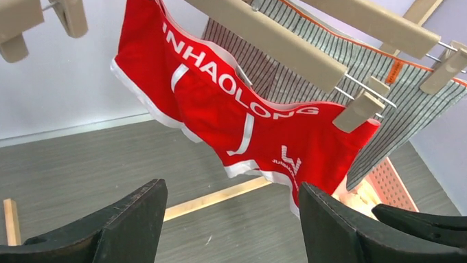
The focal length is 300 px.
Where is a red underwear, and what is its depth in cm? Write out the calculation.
Location: (219, 102)
Opposite edges: (121, 37), (344, 174)
Apparent span = √((344 − 121)² + (174 − 37)²) = 262 px
True span ≈ 31.3 cm
Depth = focal length × true span ÷ apparent span = 300 × 31.3 ÷ 262 = 35.8 cm
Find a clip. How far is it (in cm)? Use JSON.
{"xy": [360, 109], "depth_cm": 25.3}
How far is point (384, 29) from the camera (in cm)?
30.4
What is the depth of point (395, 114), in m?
0.37
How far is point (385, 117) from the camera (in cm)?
38.7
